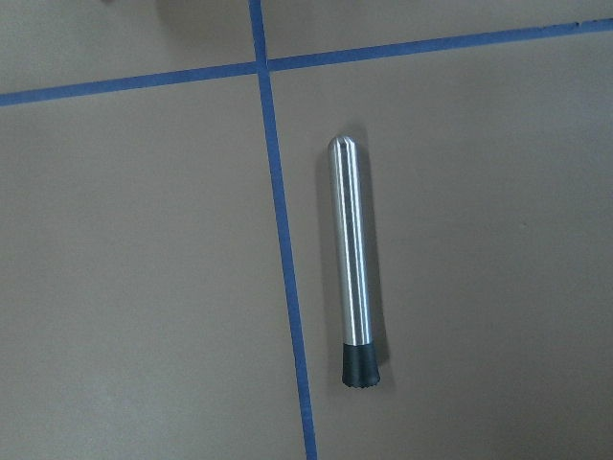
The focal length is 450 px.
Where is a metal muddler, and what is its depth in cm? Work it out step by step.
Pixel: (360, 371)
Opposite edges: (346, 136), (361, 386)
Size in the image = √((361 - 346)² + (386 - 136)²) = 250 px
True size ≈ 20.9 cm
Depth = focal length · true size / size in the image = 450 · 20.9 / 250 = 37.6 cm
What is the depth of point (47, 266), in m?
0.390
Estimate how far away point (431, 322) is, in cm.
39.2
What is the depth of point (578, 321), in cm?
39.1
